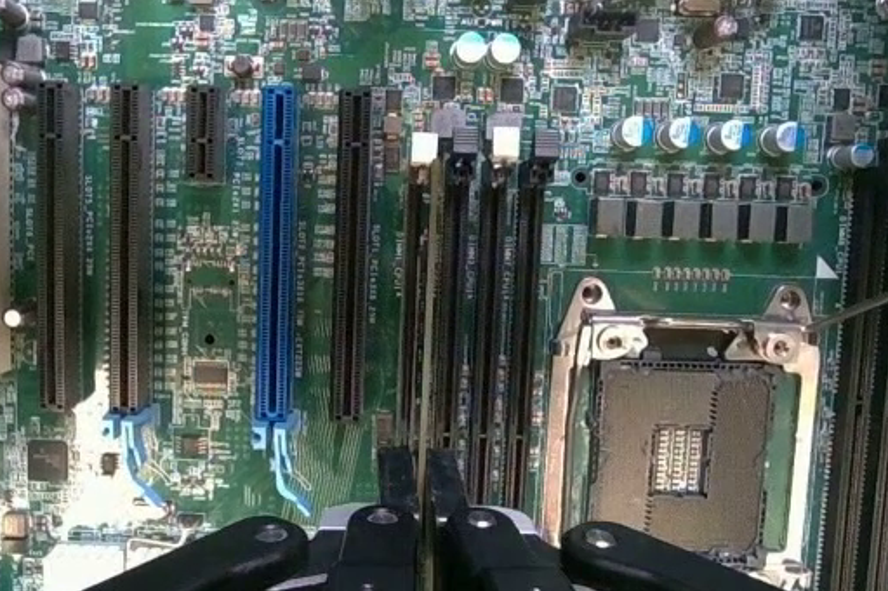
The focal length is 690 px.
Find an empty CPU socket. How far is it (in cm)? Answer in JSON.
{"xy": [682, 454], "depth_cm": 19.4}
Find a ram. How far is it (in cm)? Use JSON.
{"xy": [424, 325], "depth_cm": 17.9}
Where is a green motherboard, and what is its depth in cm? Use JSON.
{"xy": [205, 305], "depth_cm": 19.3}
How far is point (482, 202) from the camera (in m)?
0.185
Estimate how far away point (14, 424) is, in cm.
19.6
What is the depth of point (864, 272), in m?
0.187
